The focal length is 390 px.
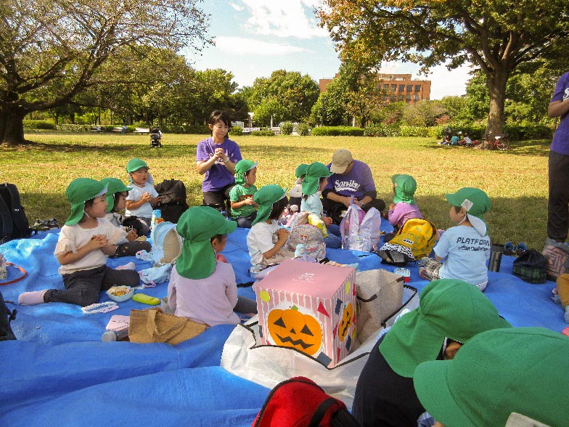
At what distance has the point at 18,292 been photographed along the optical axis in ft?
11.6

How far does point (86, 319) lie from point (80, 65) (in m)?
16.7

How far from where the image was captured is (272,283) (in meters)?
2.36

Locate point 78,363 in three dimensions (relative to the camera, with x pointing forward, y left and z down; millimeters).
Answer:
(2273, 1216, 882)

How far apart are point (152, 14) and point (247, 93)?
2517 inches

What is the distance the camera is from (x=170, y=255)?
160 inches

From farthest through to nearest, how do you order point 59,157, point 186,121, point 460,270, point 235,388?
point 186,121, point 59,157, point 460,270, point 235,388

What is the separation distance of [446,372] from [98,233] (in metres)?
3.41

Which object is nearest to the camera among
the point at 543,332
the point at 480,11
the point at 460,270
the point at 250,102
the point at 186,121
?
the point at 543,332

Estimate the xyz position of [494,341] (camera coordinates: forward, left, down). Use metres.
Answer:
(0.94, -0.51, 0.31)

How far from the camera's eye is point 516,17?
1579 centimetres

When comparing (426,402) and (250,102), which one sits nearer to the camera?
(426,402)

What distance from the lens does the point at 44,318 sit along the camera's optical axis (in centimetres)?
304

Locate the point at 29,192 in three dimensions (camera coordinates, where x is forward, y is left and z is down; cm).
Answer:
(795, 525, -44)

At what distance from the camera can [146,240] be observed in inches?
195

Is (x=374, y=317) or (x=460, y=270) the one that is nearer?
(x=374, y=317)

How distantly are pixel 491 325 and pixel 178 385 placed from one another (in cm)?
162

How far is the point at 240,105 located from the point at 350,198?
52952 mm

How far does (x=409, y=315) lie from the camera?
1.57m

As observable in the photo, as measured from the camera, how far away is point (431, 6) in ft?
54.8

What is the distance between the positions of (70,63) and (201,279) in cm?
1716

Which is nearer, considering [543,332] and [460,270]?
[543,332]

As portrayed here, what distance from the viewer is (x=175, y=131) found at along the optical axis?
39.1m
